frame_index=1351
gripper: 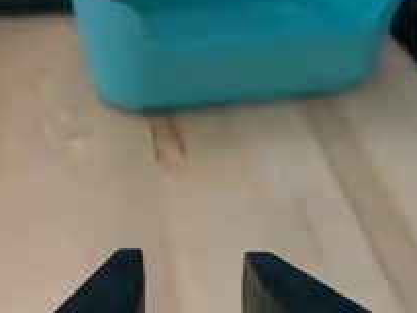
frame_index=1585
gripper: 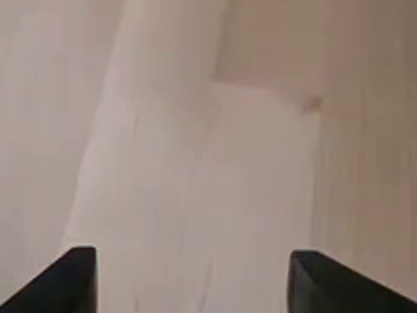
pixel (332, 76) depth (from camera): 300 mm
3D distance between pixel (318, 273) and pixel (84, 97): 208 mm
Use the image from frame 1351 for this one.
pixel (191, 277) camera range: 302 mm
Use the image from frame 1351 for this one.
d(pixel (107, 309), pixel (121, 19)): 296 mm
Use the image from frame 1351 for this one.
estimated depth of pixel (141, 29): 359 mm
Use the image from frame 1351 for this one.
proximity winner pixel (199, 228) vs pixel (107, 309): Pixel (107, 309)
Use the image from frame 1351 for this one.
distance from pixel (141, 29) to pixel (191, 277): 139 mm
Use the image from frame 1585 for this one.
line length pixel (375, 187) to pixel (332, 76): 55 mm
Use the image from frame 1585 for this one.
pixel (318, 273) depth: 98 mm
